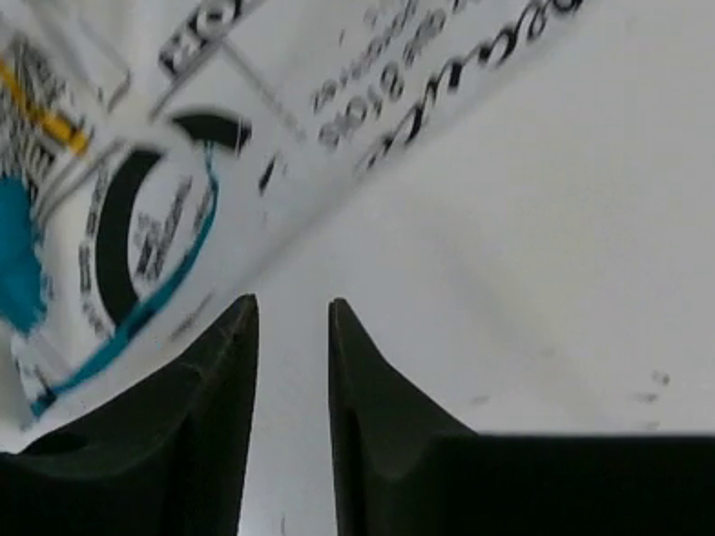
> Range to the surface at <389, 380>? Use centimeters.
10.0 centimeters
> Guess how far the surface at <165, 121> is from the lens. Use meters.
0.204 meters
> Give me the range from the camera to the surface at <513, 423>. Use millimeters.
318 millimeters
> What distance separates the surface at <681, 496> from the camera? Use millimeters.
34 millimeters
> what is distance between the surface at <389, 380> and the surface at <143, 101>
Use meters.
0.136 meters
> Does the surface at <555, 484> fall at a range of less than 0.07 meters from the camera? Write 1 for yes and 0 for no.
1
